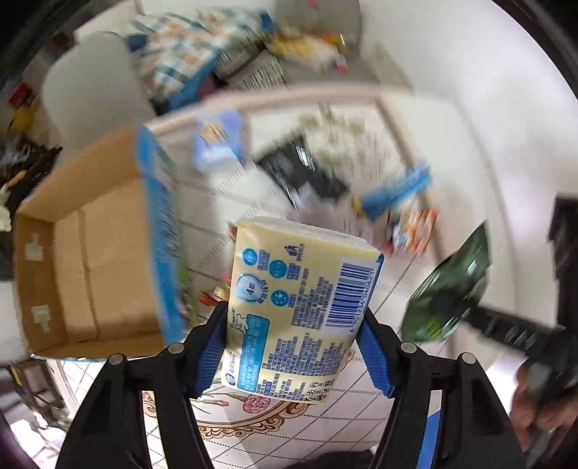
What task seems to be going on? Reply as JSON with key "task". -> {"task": "picking up items and wrappers to clear a table"}
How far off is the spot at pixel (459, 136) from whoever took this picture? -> Approx. 13.4 inches.
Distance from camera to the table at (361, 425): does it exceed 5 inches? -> Yes.
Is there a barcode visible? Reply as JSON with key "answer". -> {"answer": "yes"}
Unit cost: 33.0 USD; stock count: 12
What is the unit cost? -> 33.0 USD
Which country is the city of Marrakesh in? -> Morocco
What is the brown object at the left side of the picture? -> an open cardboard box
